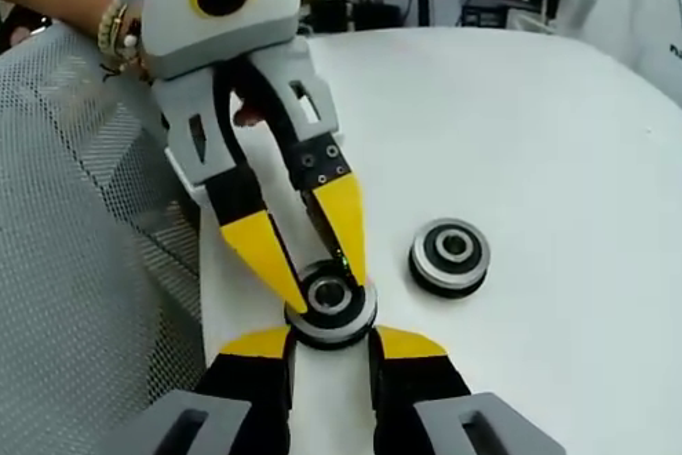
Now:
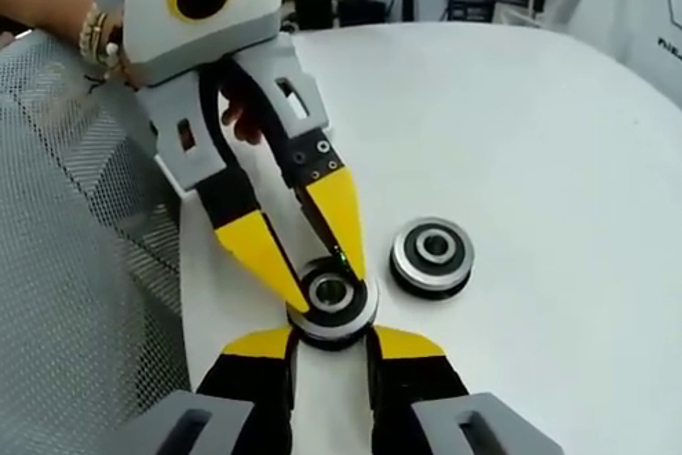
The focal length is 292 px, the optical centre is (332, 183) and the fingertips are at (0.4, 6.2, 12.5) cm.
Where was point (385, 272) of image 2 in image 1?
[404, 269]
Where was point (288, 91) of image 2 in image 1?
[301, 94]
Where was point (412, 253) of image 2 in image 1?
[431, 251]
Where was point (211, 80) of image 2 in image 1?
[226, 78]
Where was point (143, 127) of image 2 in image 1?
[157, 121]
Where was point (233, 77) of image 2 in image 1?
[248, 77]
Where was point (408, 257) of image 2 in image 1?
[427, 255]
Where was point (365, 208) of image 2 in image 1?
[372, 213]
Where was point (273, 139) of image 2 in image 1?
[283, 141]
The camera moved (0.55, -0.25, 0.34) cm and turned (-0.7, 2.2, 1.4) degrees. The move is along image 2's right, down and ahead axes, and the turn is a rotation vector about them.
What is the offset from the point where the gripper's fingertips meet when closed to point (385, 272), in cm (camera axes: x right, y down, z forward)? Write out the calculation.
In image 1: (404, 269)
Lens distortion: small
With the camera's turn undone = (404, 269) rotated by (0.7, -2.2, -1.4) degrees = (394, 263)
Disparity in x = 394 - 385 = 9 px, too small to triangulate
Estimated depth ≈ 14.8 cm
Right of the camera ≈ 2.8 cm
Down from the camera ≈ 4.7 cm
From the fingertips = (right, down, depth) - fingertips = (2.8, 4.7, 14.8) - (0.4, 6.2, 12.5) = (2.4, -1.5, 2.3) cm
Would the fingertips close on that exact spot? no
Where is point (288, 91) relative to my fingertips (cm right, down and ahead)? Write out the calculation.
In image 1: (301, 94)
Lens distortion: too large to triangulate
Estimated depth ≈ 13.4 cm
Right of the camera ≈ -2.1 cm
Down from the camera ≈ -4.4 cm
From the fingertips = (right, down, depth) - fingertips = (-2.1, -4.4, 13.4) - (0.4, 6.2, 12.5) = (-2.5, -10.6, 0.9) cm
Would the fingertips close on that exact spot? no
